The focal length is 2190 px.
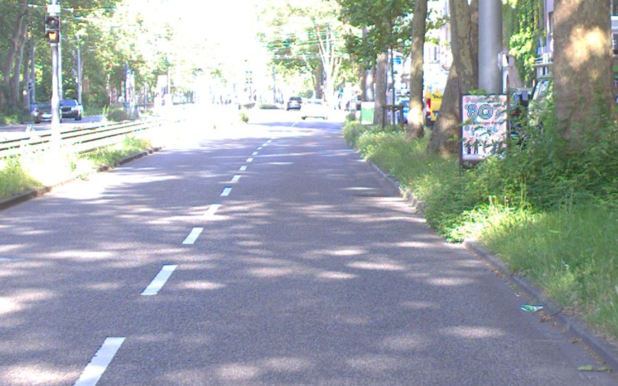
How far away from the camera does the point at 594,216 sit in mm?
20499

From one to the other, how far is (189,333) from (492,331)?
78.0 inches

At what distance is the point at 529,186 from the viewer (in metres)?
22.7

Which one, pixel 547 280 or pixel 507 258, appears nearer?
pixel 547 280

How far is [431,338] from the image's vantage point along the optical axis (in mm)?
14081

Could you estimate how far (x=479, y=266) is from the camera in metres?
19.8

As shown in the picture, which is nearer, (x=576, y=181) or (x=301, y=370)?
(x=301, y=370)

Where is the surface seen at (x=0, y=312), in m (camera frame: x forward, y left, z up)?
(15.79, 2.22, -0.85)

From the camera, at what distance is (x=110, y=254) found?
2162 cm

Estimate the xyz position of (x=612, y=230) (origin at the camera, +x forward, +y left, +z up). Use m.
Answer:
(19.24, -2.66, -0.33)

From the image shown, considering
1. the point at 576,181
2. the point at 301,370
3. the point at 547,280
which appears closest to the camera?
the point at 301,370

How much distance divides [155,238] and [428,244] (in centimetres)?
299

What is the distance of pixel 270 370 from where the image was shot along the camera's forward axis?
12355 mm

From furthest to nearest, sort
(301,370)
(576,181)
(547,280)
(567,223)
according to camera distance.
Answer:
(576,181) > (567,223) > (547,280) > (301,370)

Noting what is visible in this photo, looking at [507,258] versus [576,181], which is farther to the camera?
[576,181]

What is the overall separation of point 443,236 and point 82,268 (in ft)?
19.4

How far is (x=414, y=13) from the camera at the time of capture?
68.7 metres

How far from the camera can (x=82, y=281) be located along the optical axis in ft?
59.9

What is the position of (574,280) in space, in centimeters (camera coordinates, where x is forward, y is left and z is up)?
(1572, -190, -62)

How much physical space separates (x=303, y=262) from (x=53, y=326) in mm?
5824

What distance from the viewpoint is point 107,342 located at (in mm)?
13823

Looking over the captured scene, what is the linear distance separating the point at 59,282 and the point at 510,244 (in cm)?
443

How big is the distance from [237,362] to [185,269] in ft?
22.4
